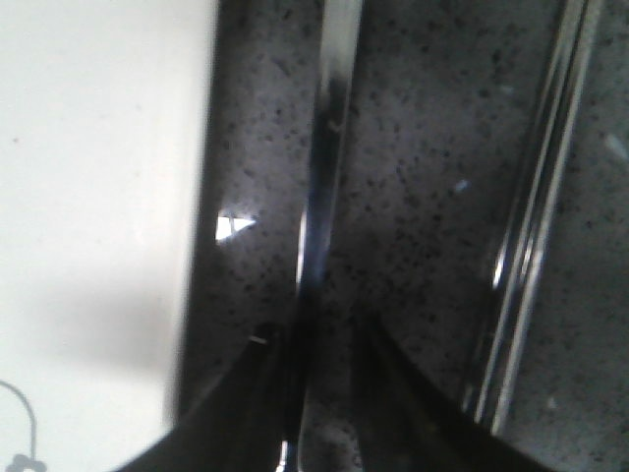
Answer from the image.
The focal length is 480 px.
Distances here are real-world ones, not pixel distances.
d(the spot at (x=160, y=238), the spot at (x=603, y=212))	0.109 m
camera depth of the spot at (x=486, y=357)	0.128 m
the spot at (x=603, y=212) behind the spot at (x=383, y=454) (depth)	0.032 m
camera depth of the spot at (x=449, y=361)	0.129 m
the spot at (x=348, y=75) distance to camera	0.114 m
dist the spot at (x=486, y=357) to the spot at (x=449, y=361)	0.010 m
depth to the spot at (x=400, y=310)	0.126 m
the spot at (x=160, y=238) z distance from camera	0.119 m
